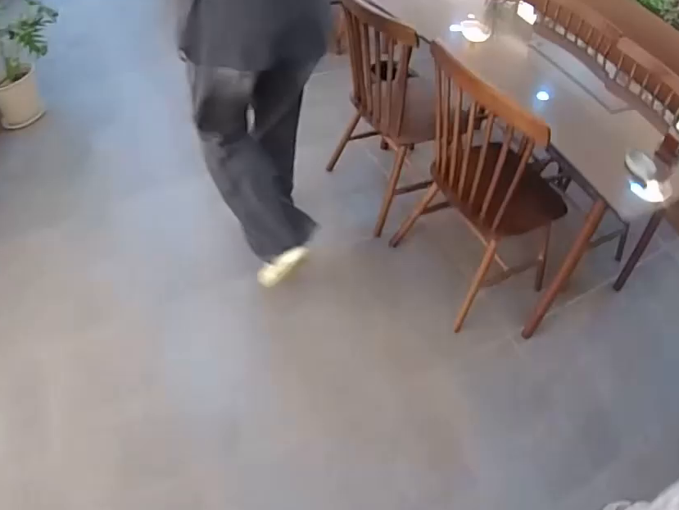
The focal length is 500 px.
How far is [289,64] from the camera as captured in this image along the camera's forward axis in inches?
49.20

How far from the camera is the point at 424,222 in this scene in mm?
1940

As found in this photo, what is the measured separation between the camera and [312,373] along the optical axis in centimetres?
142.5

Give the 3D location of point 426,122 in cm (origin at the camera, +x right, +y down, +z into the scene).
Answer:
(39.1, -56.8, 211.1)

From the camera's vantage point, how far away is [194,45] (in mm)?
1127

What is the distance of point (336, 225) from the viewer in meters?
1.826

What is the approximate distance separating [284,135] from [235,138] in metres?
0.192

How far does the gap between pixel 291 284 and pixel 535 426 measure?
0.916 metres

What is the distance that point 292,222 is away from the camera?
4.941 feet

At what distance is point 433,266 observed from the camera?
1798mm

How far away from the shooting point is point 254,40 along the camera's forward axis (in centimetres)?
113.0

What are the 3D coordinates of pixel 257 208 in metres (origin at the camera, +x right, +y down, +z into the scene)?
(-0.236, -0.135, 1.442)

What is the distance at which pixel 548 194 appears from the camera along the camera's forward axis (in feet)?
5.058

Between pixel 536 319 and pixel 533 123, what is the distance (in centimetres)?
79.1

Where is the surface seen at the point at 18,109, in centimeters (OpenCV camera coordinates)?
(-152.6, -77.3, 203.9)
